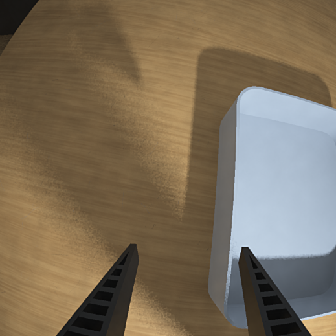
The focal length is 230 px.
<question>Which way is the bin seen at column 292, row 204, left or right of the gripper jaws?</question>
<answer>right</answer>
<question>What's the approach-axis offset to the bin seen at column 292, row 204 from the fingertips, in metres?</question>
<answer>0.184 m</answer>
